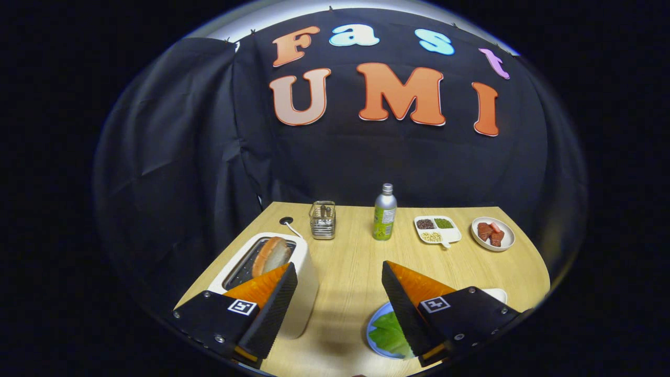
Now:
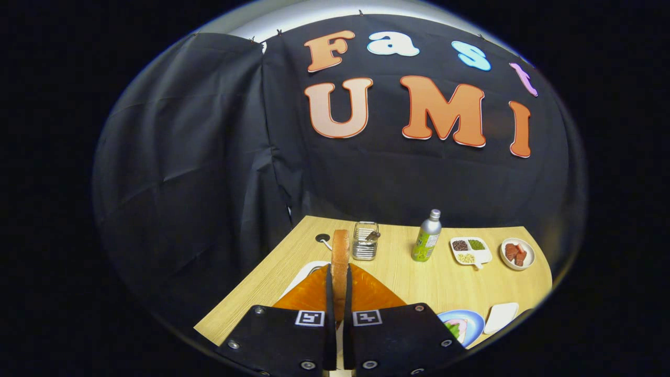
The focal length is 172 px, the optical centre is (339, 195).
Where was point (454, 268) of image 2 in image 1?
[419, 247]
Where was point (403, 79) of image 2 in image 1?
[359, 67]
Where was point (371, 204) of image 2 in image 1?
[335, 188]
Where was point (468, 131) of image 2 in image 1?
[426, 111]
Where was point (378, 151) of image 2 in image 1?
[337, 135]
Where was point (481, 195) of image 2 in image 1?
[448, 174]
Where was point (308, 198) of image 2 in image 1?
[278, 186]
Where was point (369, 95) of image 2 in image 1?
[328, 83]
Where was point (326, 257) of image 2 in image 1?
[287, 238]
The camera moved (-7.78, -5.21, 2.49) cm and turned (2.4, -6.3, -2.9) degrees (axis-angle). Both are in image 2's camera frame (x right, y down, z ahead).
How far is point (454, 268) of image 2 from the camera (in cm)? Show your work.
Match in image 1: (419, 247)
Lens distortion: too large to triangulate
Depth by eye ~ 40.4 cm
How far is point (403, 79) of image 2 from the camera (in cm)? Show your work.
Match in image 1: (359, 67)
Lens distortion: too large to triangulate
Depth by eye ~ 48.1 cm
